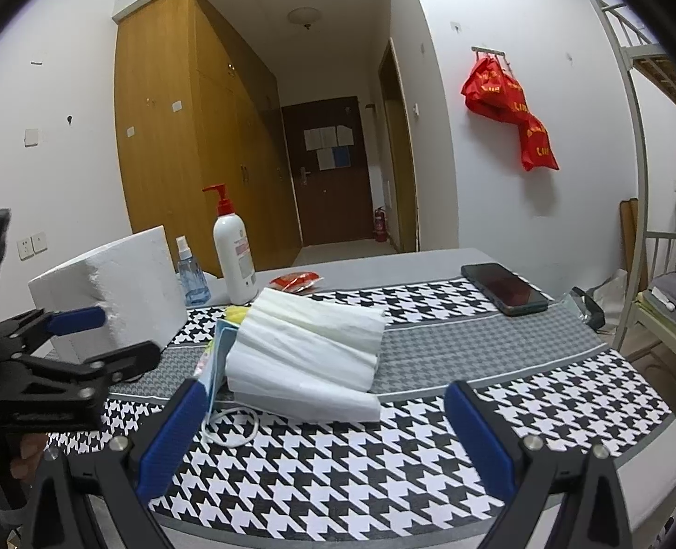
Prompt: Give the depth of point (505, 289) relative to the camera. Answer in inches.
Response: Approximately 13.8 inches.

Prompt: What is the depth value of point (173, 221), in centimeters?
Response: Approximately 143.1 centimeters.

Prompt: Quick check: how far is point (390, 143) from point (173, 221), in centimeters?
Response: Approximately 215.4 centimeters.

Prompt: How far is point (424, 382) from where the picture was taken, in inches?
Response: Approximately 9.1 inches.

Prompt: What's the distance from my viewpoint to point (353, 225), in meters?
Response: Approximately 3.971 meters.

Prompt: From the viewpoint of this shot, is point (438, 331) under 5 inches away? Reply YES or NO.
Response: NO.

